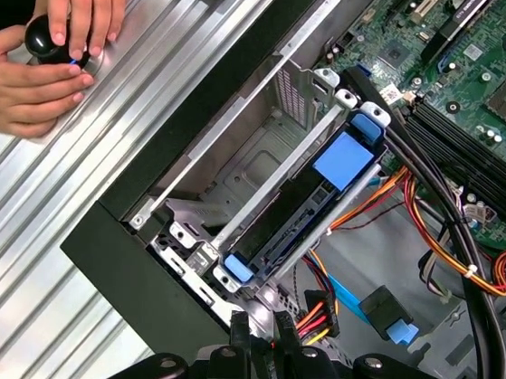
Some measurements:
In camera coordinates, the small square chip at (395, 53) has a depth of 33.1cm.
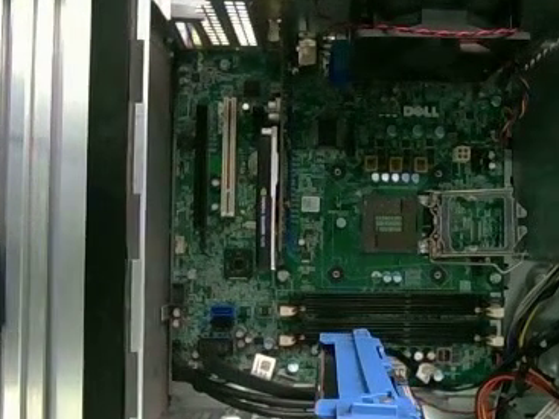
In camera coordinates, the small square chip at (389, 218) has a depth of 44.4cm.
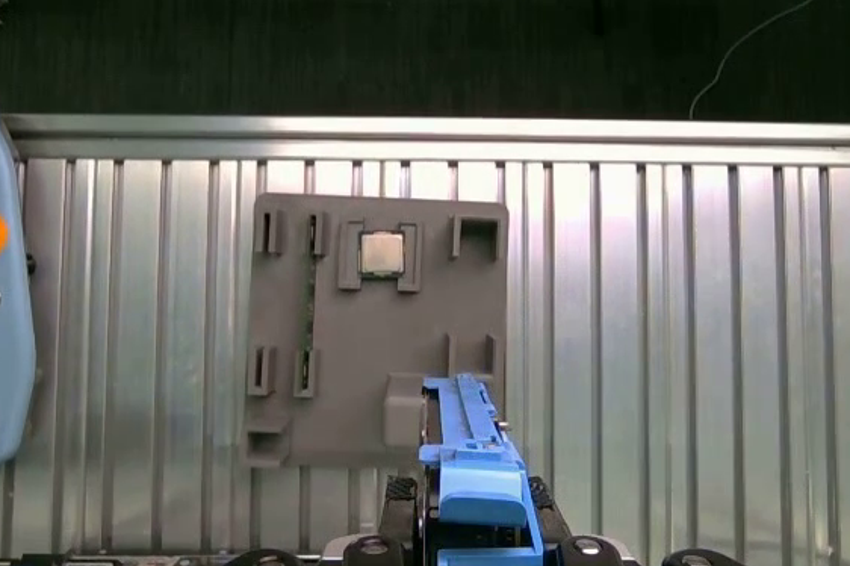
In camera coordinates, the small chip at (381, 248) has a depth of 47.2cm.
